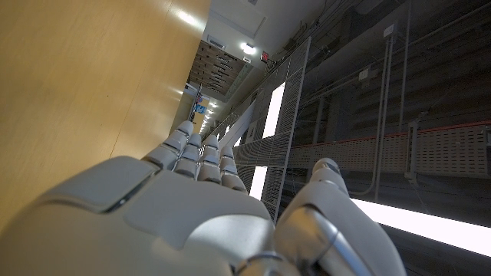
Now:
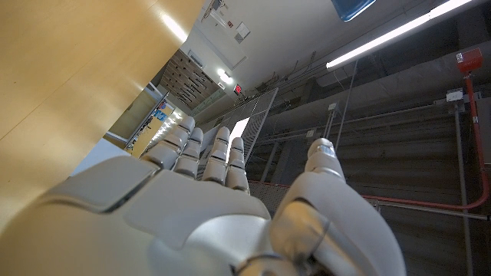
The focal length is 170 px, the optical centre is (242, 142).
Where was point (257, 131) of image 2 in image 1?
[298, 93]
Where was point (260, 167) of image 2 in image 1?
[308, 130]
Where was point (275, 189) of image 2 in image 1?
[331, 147]
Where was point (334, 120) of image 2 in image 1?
[396, 47]
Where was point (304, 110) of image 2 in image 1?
[349, 49]
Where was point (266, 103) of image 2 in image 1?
[300, 59]
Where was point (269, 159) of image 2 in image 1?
[317, 119]
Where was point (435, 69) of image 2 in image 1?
out of view
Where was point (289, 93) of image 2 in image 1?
[324, 38]
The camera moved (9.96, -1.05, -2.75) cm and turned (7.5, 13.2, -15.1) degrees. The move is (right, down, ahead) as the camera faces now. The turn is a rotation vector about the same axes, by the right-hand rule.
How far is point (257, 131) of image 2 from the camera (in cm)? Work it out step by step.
Same point in image 1: (298, 93)
Lens distortion: small
Corrected for the turn = (298, 93) rotated by (-7.5, -13.2, 15.1) degrees = (264, 128)
Disparity in x = 264 - 257 = 7 px, too small to triangulate
Depth by eye ≈ 335.3 cm
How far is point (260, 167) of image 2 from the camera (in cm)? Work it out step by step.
Same point in image 1: (308, 130)
Lens distortion: small
Corrected for the turn = (308, 130) rotated by (-7.5, -13.2, 15.1) degrees = (264, 164)
Disparity in x = 264 - 260 = 4 px, too small to triangulate
Depth by eye ≈ 383.8 cm
